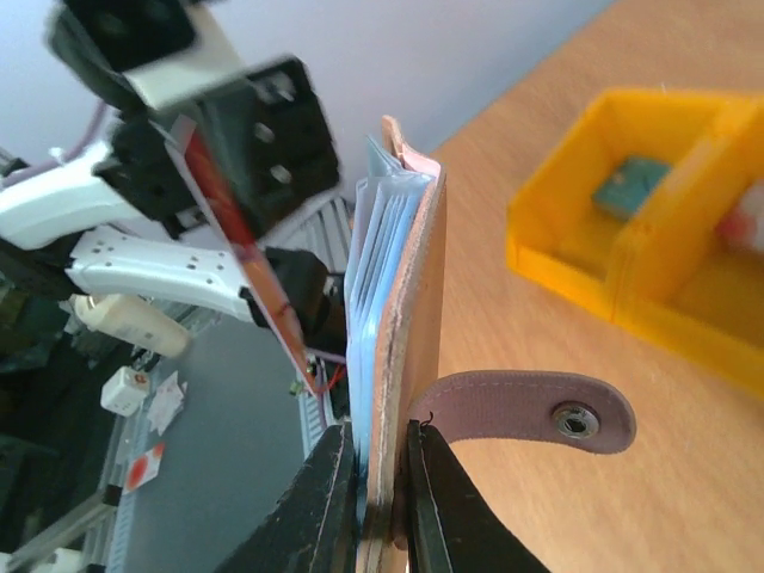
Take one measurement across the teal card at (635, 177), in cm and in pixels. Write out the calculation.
Real span ≈ 5.9 cm
Endpoints: (607, 212), (651, 159)
Span in pixels = √((651 − 607)² + (212 − 159)²) = 69 px
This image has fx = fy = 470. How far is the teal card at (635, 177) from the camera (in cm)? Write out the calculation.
Distance = focal length × real span / span in pixels = 470 × 5.9 / 69 = 40.2 cm
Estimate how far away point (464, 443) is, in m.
0.408
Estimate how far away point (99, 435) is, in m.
2.948
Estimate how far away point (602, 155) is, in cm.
42.8
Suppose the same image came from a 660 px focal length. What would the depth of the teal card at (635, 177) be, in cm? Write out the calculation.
Distance = focal length × real span / span in pixels = 660 × 5.9 / 69 = 56.4 cm
